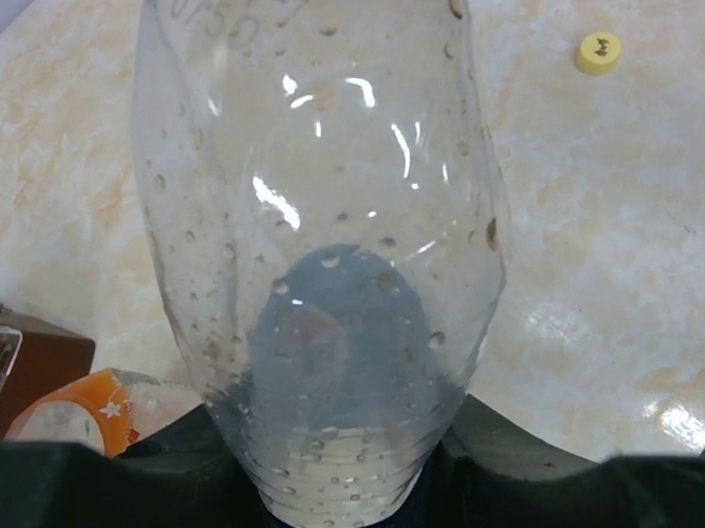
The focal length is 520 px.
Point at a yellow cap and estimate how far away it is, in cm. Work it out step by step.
Pixel: (597, 54)
Opposite edges: (591, 73), (605, 32)
Size in pixels = √((605 − 591)² + (73 − 32)²) = 43 px
Physical size ≈ 3.4 cm
Distance = focal length × physical size / size in pixels = 520 × 3.4 / 43 = 41.1 cm
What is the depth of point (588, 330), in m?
0.34
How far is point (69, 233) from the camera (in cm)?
44.1
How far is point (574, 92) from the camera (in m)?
0.39
